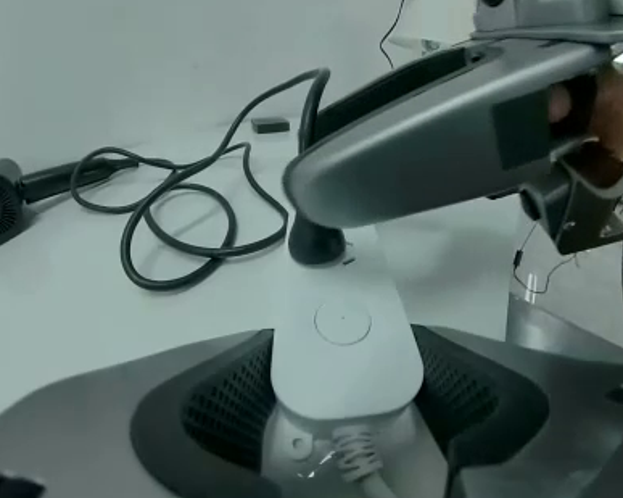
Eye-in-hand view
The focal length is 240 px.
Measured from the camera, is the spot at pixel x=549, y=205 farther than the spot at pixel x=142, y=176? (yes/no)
No
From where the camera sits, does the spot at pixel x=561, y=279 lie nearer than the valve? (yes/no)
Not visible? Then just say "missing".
missing
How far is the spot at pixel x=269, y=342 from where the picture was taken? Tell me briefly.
Approximately 8.9 cm.
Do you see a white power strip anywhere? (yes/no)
Yes
